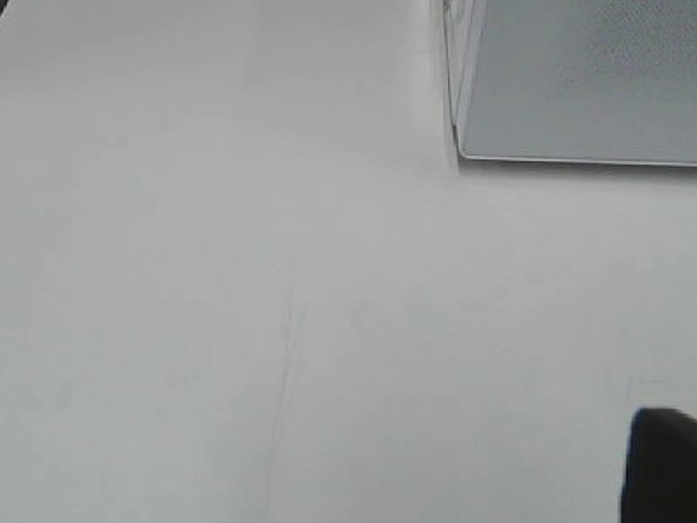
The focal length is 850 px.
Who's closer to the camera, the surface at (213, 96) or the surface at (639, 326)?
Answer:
It's the surface at (639, 326).
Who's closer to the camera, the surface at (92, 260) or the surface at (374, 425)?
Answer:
It's the surface at (374, 425).
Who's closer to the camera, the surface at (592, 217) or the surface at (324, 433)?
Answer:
It's the surface at (324, 433).
